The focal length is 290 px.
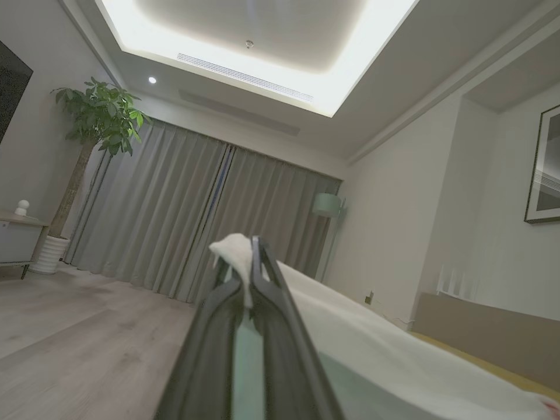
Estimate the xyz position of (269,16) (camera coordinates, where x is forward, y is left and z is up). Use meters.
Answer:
(2.194, 0.080, 1.463)

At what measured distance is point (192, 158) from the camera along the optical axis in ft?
11.527

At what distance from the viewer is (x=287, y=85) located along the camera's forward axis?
114.05 inches

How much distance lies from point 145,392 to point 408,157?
2.359m

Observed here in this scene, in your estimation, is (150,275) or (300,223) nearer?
(150,275)

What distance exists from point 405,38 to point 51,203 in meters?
3.280

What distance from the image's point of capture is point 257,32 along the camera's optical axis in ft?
7.776

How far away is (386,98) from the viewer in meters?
2.524

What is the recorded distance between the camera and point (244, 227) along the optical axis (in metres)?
3.433

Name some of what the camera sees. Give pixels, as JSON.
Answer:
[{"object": "garment", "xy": [396, 350]}]

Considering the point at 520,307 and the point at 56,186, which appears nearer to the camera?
the point at 520,307

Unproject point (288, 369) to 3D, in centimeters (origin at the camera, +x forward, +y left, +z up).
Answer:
(6.0, -0.2, -3.4)

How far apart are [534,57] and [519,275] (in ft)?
3.612

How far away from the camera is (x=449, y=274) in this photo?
1.702m

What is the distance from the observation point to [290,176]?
3.716m

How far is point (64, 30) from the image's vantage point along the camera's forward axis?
7.128 ft

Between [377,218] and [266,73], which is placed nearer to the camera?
[377,218]

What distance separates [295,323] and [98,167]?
3.926m
